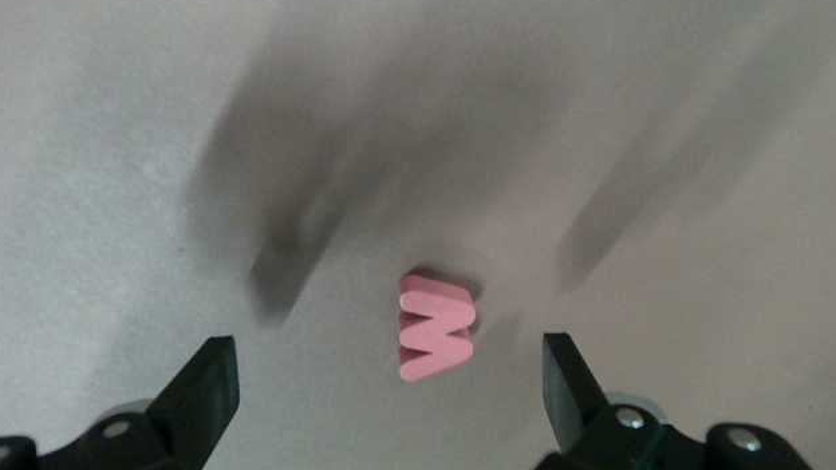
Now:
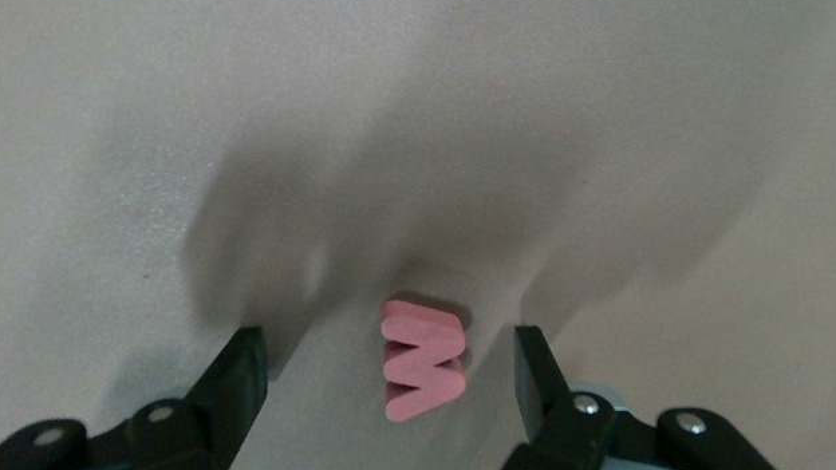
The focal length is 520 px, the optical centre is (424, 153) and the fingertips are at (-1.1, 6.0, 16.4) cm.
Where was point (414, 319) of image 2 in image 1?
[430, 294]
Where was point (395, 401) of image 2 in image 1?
[409, 363]
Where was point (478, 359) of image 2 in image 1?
[486, 325]
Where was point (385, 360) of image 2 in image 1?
[400, 328]
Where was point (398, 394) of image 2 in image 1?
[411, 357]
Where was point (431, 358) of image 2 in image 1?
[444, 328]
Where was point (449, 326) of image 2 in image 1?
[461, 300]
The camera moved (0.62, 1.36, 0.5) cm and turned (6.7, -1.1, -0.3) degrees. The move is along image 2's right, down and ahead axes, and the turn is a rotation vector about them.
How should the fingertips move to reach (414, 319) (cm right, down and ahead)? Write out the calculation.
Match in image 1: (430, 294)
Lens distortion: small
Without the rotation = (430, 294) rotated by (-6.7, 1.1, 0.3) degrees = (440, 362)
Parallax in y = 362 − 319 = 43 px
Pixels from centre = 362 − 153 = 209 px
Depth = (focal length × move down − pixels from centre × move ahead) ÷ parallax = (520 × 1.36 − 209 × 0.5) ÷ 43 = (707.2 − 104.5) ÷ 43 = 602.7 ÷ 43 = 14.0 cm
Right of the camera = (x − centre x) × depth ÷ focal length = (414 − 424) × 14.0 ÷ 520 = -0.3 cm
Down from the camera = (y − centre y) × depth ÷ focal length = (319 − 153) × 14.0 ÷ 520 = 4.5 cm
From the fingertips = (right, down, depth) − fingertips = (-0.3, 4.5, 14.0) − (-1.1, 6.0, 16.4) = (0.8, -1.5, -2.4) cm
Is that point where the fingertips would close? maybe
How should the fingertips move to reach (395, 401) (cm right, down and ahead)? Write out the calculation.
Match in image 1: (409, 363)
Lens distortion: small
Without the rotation = (409, 363) rotated by (-6.7, 1.1, 0.3) degrees = (417, 437)
Parallax in y = 437 − 401 = 36 px
Pixels from centre = 437 − 153 = 284 px
Depth = (focal length × move down − pixels from centre × move ahead) ÷ parallax = (520 × 1.36 − 284 × 0.5) ÷ 36 = (707.2 − 142) ÷ 36 = 565.2 ÷ 36 = 15.7 cm
Right of the camera = (x − centre x) × depth ÷ focal length = (395 − 424) × 15.7 ÷ 520 = -0.9 cm
Down from the camera = (y − centre y) × depth ÷ focal length = (401 − 153) × 15.7 ÷ 520 = 7.5 cm
From the fingertips = (right, down, depth) − fingertips = (-0.9, 7.5, 15.7) − (-1.1, 6.0, 16.4) = (0.2, 1.5, -0.7) cm
Is that point where the fingertips would close? maybe
